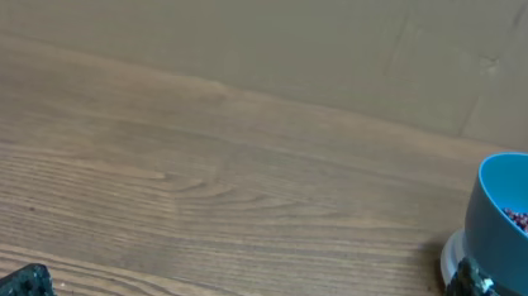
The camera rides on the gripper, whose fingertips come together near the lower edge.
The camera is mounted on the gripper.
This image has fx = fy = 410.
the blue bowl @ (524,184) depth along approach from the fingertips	245 millimetres
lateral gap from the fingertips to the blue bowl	242 millimetres right
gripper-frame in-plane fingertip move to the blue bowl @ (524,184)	242 millimetres right / 124 millimetres down
